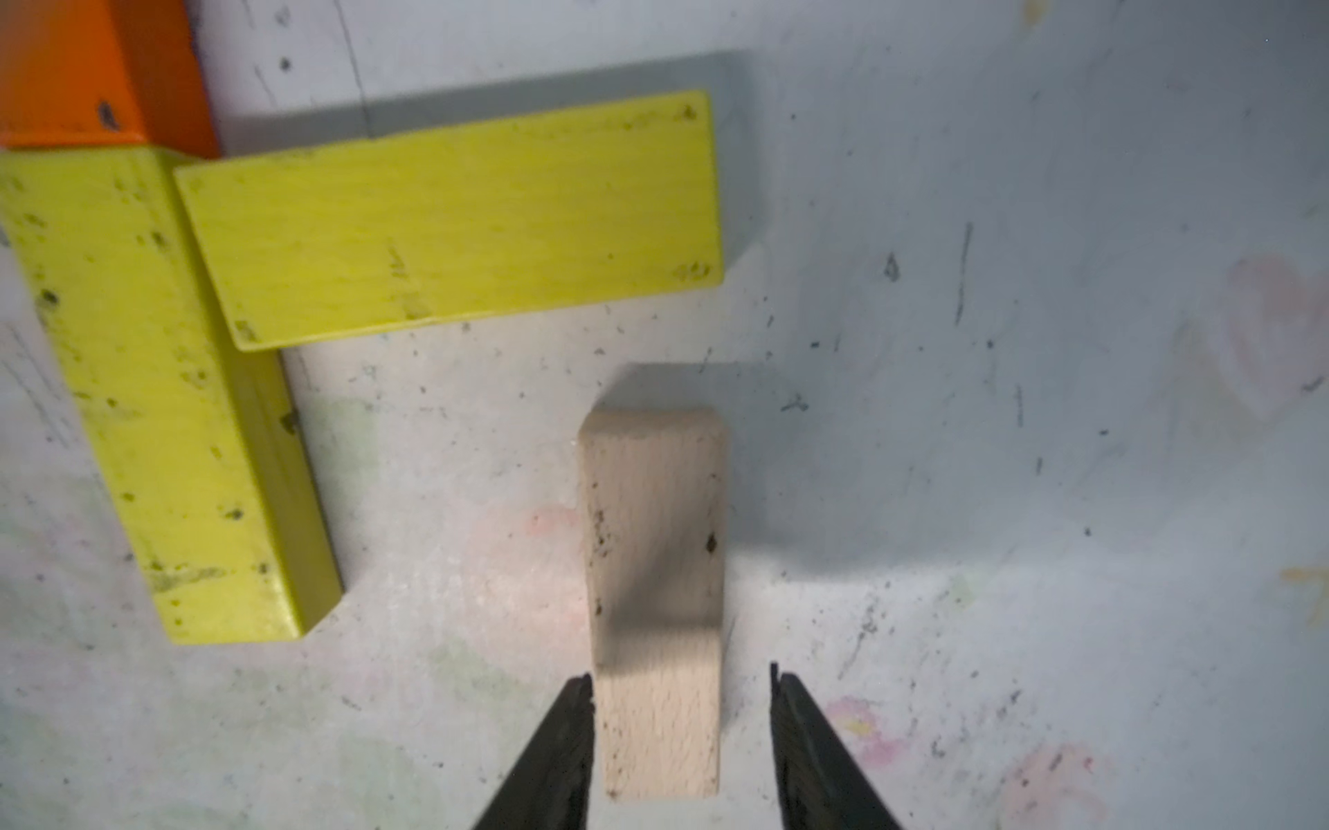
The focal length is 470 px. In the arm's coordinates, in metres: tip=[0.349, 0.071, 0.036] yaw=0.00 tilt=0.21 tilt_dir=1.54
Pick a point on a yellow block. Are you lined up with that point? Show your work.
Yellow block: pixel (556, 209)
Where the gripper would land: (673, 675)
Gap right in the picture ~ -0.021 m
Gap up in the picture ~ 0.088 m
Picture right, in the arm's axes = (cos(yaw), sin(yaw)) = (cos(0.00), sin(0.00)) = (1.000, 0.000)
Picture up, in the arm's axes = (-sin(yaw), cos(yaw)) = (0.000, 1.000)
Move = gap right * picture right + gap up * picture up = -0.021 * (1.000, 0.000) + 0.088 * (0.000, 1.000) = (-0.021, 0.088) m
Target = tip + move = (0.349, 0.071) + (-0.021, 0.088) = (0.328, 0.159) m
Length of the move = sqrt((-0.021)**2 + 0.088**2) = 0.090 m
Lined up (within 0.02 m)? 0.090 >= 0.02, so no
